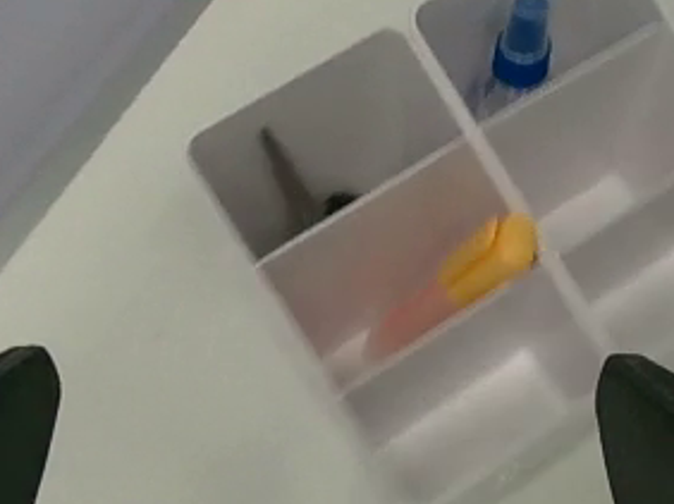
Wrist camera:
- Is the spot at [488, 125] in excess of 84 cm from the lens? Reply YES or NO.
= NO
- Is the camera more than 30 cm away from the spot at [221, 249]? Reply YES or NO.
= YES
- Work out which of the spot at [151, 232] and the spot at [476, 316] is closer to the camera.
= spot at [476, 316]
